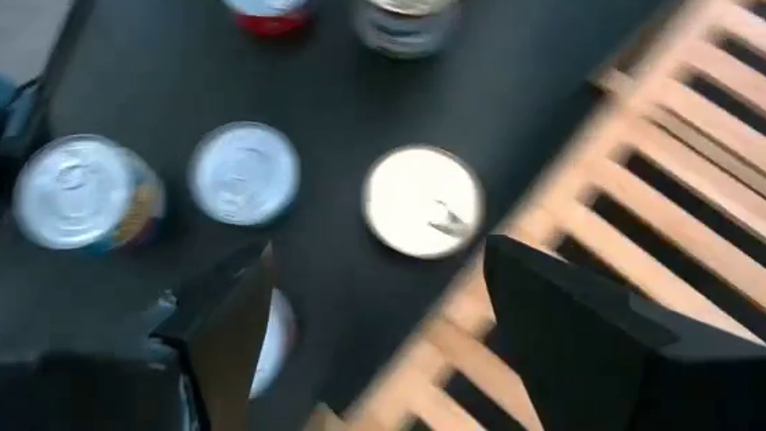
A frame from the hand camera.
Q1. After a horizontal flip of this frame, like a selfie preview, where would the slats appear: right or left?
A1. left

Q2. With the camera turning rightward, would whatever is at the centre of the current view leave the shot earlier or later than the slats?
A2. earlier

